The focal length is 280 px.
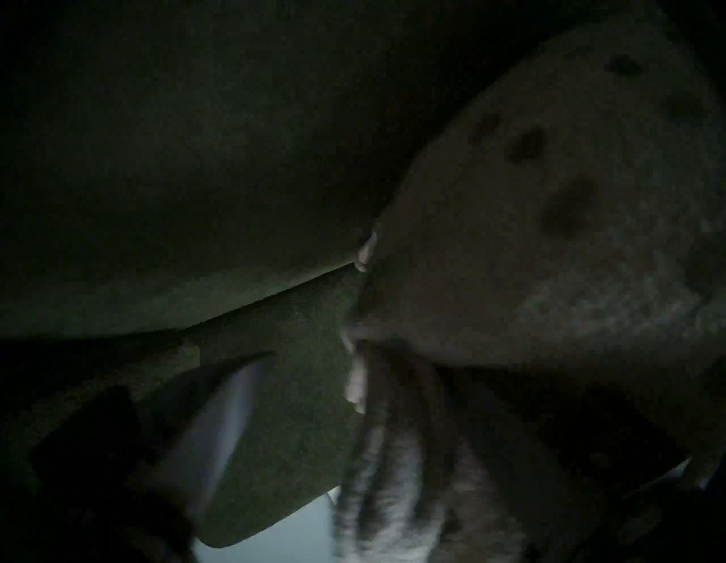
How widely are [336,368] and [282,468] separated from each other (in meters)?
0.206

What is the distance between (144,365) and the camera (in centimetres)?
22.8

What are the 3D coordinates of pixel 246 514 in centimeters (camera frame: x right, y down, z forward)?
(-21.0, 44.2, 44.6)

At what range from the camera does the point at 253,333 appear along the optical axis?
45.1 centimetres

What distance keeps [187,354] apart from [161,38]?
353 mm

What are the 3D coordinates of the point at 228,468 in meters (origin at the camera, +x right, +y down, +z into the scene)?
(-0.219, 0.318, 0.419)

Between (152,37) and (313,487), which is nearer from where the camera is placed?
(152,37)

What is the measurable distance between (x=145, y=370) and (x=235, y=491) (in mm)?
353

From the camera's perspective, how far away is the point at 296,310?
1.587ft

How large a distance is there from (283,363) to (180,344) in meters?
0.183

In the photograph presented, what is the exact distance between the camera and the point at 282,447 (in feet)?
1.511

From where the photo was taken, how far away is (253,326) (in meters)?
0.455

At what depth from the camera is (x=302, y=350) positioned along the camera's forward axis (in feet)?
1.564

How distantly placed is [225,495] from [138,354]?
36.3cm

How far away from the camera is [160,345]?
0.919 feet

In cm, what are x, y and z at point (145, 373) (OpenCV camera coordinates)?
(-19.4, 8.6, 22.6)

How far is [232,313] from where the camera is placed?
17.80 inches

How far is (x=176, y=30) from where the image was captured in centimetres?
4.7

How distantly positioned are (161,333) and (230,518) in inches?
16.01
